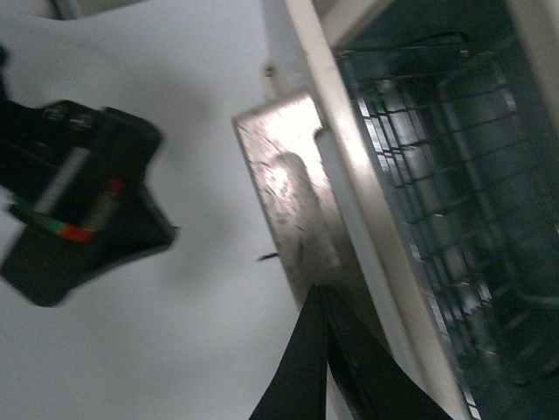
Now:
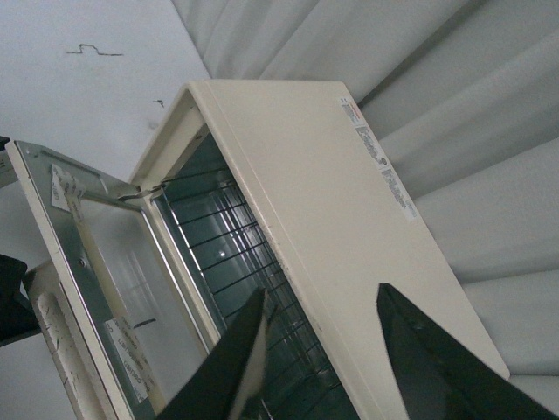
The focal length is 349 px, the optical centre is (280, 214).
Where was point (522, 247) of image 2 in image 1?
out of view
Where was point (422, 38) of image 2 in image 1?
out of view
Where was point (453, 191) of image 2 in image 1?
out of view
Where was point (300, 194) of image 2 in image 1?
out of view
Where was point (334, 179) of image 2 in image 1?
out of view
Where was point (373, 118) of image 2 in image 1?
out of view
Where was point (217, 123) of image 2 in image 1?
out of view
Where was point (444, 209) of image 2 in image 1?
out of view
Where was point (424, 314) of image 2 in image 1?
on the gripper
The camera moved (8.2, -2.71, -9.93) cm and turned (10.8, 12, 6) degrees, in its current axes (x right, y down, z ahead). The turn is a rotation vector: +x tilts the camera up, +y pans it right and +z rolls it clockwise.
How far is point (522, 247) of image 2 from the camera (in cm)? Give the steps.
In image 1: out of view, so can't triangulate
Depth ≈ 30.3 cm
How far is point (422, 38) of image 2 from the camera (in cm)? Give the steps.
In image 1: out of view, so can't triangulate
Depth ≈ 31.7 cm
